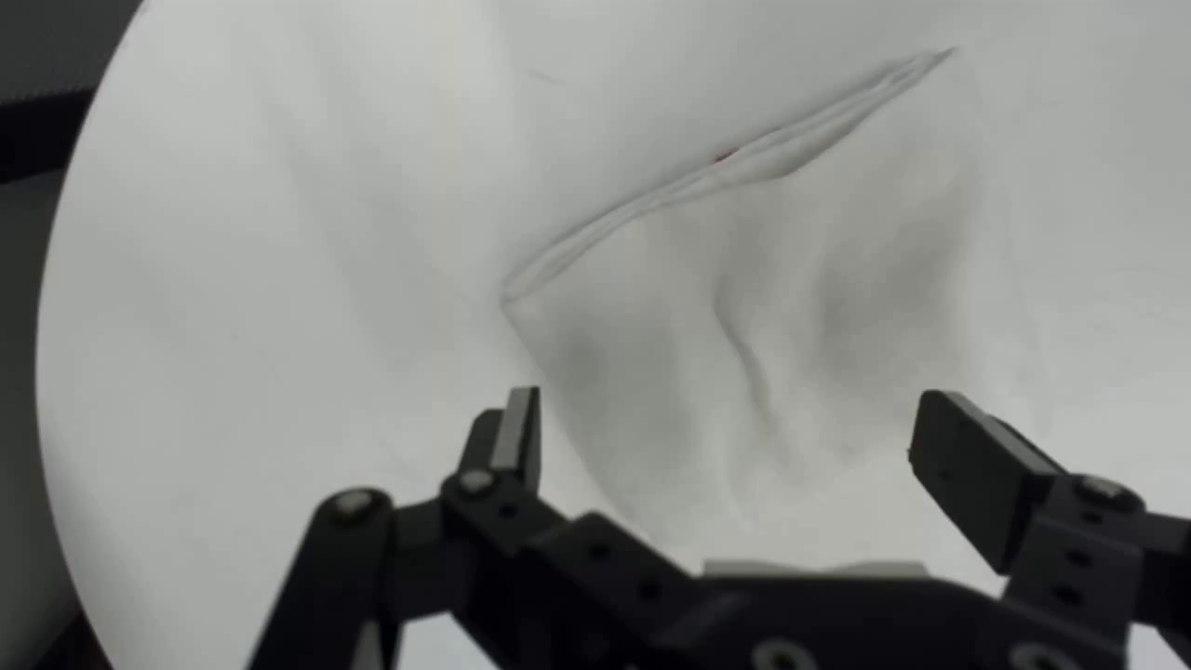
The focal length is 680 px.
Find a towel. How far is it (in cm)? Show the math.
Location: (742, 319)
Edges: (592, 474), (1011, 253)
Size in pixels = √((1011 - 592)² + (474 - 253)²) = 474 px
Physical size ≈ 20.1 cm
Depth = focal length · physical size / size in pixels = 680 · 20.1 / 474 = 28.8 cm
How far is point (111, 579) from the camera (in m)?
0.407
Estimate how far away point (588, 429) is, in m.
0.320
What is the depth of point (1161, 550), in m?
0.113
